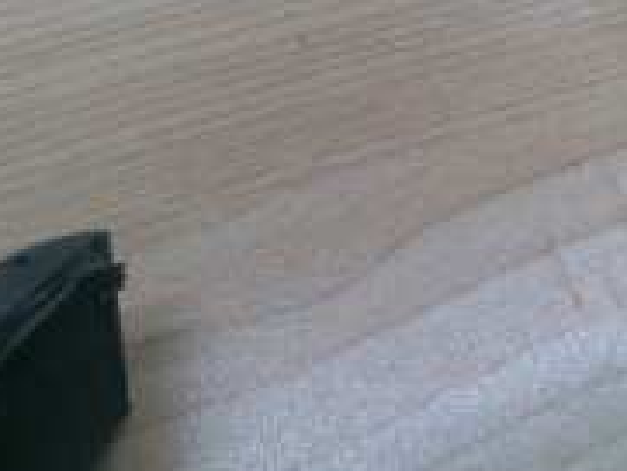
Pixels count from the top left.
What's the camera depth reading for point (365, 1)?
~13.0 centimetres
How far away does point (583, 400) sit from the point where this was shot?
~9.7 centimetres
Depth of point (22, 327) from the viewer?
~7.1 centimetres
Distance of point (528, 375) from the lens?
~9.9 centimetres
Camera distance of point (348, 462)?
~9.6 centimetres
